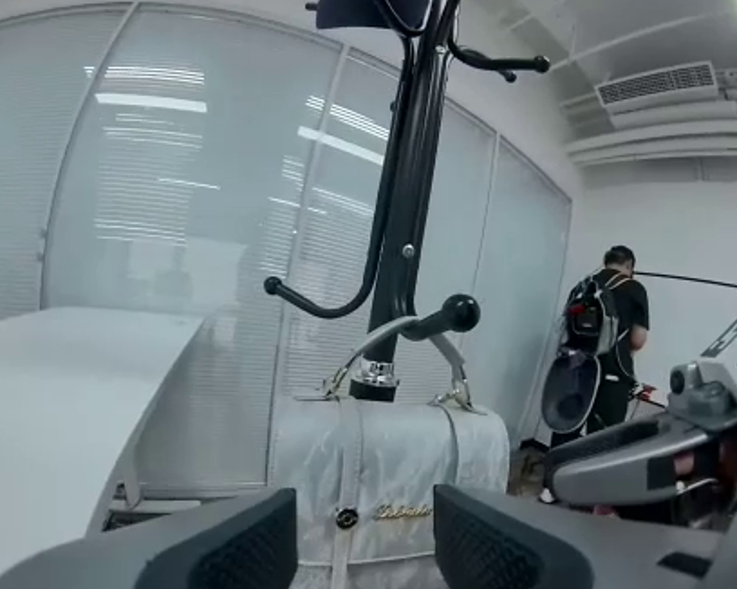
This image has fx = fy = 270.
Estimate the distance from the camera to the point at (300, 416). I need it in cm.
Answer:
16.0 cm
Give a pixel on a handbag, and its distance along the optical axis in cm.
Answer:
(385, 515), 14.2 cm
Is the point at (297, 400) nearer to the point the photo was taken from than the point at (378, 324)? (yes/no)
Answer:
yes
